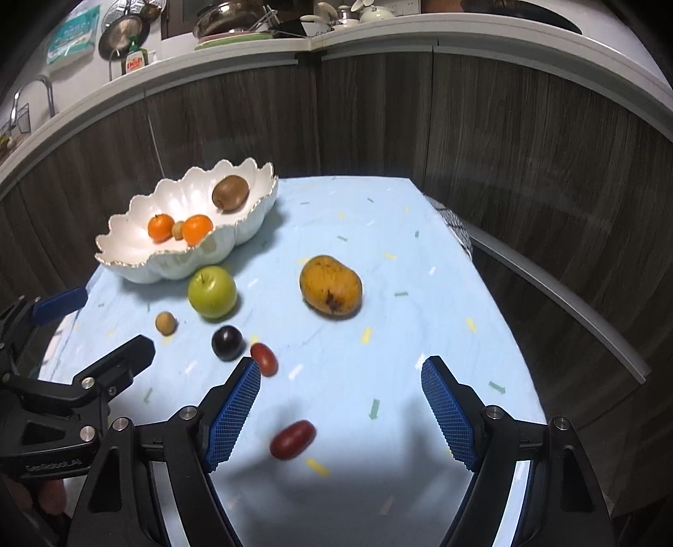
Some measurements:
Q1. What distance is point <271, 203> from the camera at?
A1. 12.4 inches.

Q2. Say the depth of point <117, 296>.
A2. 10.0 inches.

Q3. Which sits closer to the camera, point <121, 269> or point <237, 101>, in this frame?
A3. Point <121, 269>.

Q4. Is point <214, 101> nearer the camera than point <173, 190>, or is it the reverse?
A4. Point <173, 190>.

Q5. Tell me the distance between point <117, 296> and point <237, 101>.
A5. 20.3 inches.

